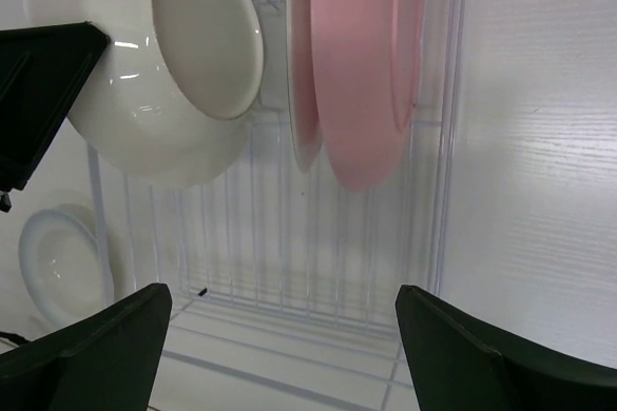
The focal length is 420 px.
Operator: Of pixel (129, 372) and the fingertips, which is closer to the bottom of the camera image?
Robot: Pixel (129, 372) is closer to the bottom edge than the fingertips.
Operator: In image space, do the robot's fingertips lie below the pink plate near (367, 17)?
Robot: Yes.
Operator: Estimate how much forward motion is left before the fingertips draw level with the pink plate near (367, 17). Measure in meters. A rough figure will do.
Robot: About 0.10 m along the axis.
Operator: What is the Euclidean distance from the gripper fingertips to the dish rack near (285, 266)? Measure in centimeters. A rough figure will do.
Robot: Around 29 cm to the dish rack near (285, 266).
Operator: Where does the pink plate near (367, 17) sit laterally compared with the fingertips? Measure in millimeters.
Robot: 37 mm to the right.
